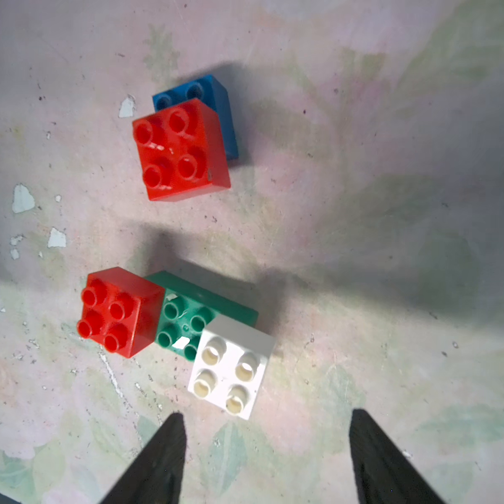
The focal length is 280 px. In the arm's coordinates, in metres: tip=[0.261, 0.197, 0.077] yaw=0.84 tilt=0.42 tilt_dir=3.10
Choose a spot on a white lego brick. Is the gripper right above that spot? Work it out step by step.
White lego brick: at (236, 349)
Spot straight below the gripper: (293, 339)
Error right in the image ≈ -0.020 m
Error up in the image ≈ 0.009 m, after correcting for the viewing angle (in raw pixels, the point is below the landing spot)
Image right, in the arm's axes = (cos(yaw), sin(yaw)) = (cos(0.84), sin(0.84)) = (0.667, 0.745)
Image up, in the arm's axes = (-sin(yaw), cos(yaw)) = (-0.745, 0.667)
Move = error right * image right + error up * image up = -0.020 * (0.667, 0.745) + 0.009 * (-0.745, 0.667) = (-0.020, -0.009) m
Goal = tip + move = (0.261, 0.197) + (-0.020, -0.009) = (0.241, 0.188) m
Length of the move = sqrt((-0.020)^2 + (-0.009)^2) = 0.022 m
Lined up (within 0.02 m)? 0.022 >= 0.02, so no
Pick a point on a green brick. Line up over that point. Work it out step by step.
Green brick: at (191, 305)
Spot straight below the gripper: (293, 339)
Error right in the image ≈ -0.052 m
Error up in the image ≈ 0.019 m
Image right, in the arm's axes = (cos(yaw), sin(yaw)) = (cos(0.84), sin(0.84)) = (0.667, 0.745)
Image up, in the arm's axes = (-sin(yaw), cos(yaw)) = (-0.745, 0.667)
Move = error right * image right + error up * image up = -0.052 * (0.667, 0.745) + 0.019 * (-0.745, 0.667) = (-0.049, -0.026) m
Goal = tip + move = (0.261, 0.197) + (-0.049, -0.026) = (0.212, 0.171) m
Length of the move = sqrt((-0.049)^2 + (-0.026)^2) = 0.055 m
Lined up before the move (within 0.02 m)? 0.055 >= 0.02, so no
